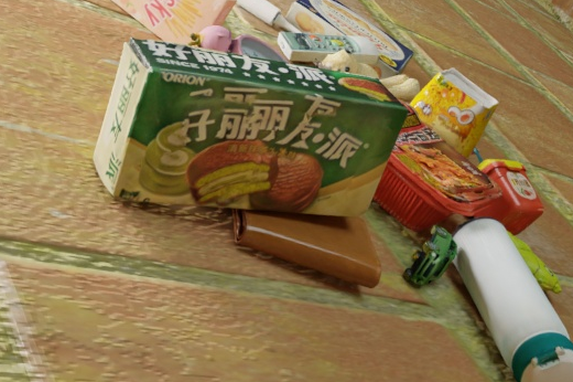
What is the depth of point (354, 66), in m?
1.31
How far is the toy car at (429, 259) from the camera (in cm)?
99.8
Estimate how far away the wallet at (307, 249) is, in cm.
89.3
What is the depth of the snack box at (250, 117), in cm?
83.7
